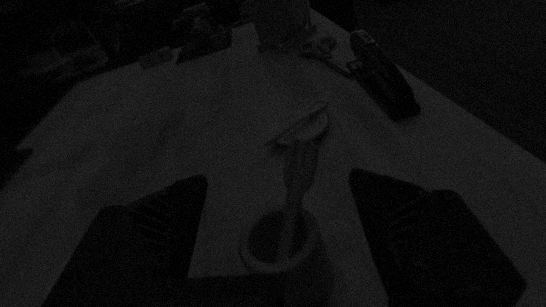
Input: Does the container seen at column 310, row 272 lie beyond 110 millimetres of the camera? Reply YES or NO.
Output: YES.
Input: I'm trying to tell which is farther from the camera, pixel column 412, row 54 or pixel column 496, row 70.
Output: Pixel column 412, row 54.
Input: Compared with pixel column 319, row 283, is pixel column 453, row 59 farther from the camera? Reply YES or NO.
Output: YES.
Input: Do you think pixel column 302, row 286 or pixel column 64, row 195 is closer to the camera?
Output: Pixel column 302, row 286.
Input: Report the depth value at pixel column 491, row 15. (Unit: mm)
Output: 2378 millimetres.
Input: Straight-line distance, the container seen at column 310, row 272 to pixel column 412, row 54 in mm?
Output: 2388 millimetres.
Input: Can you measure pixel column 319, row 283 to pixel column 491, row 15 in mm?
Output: 2916 millimetres.
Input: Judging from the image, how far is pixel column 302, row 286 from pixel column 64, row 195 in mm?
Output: 403 millimetres.
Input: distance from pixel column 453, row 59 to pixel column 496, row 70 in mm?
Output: 289 millimetres.
